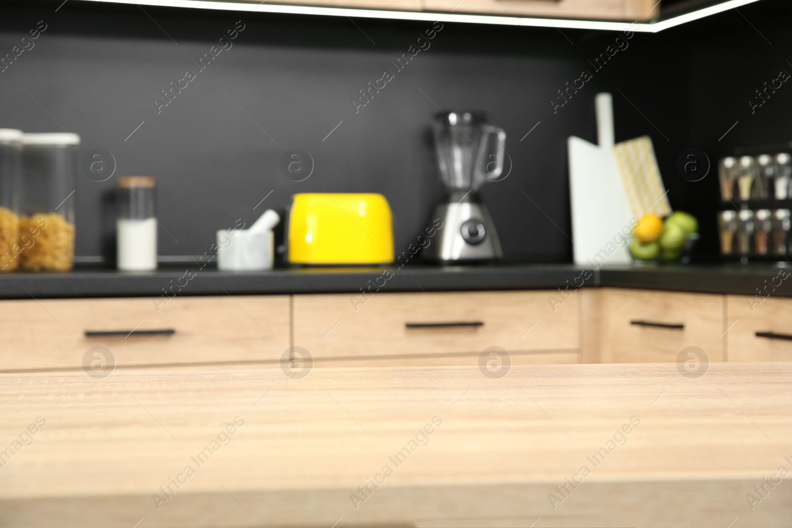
Prompt: Tell me if the blender at pixel (463, 183) would slide into a 0.35 metres opening without touching the sides.
Response: yes

Prompt: Tell me how wide the blender glass jug at pixel (468, 150) is. A rough figure will do.
Response: 0.2 metres

Prompt: Measured side to side, is the white canister at pixel (136, 225) larger than 0.074 metres?
Response: yes

Prompt: How much does the fruit bowl at pixel (664, 239) measure along its longest side? A rough figure will do.
Response: 0.2 metres

